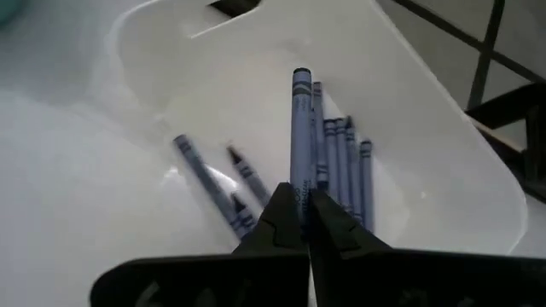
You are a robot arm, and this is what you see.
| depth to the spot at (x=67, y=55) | 0.196 m. |
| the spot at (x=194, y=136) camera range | 0.202 m. |
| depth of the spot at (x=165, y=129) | 0.202 m. |
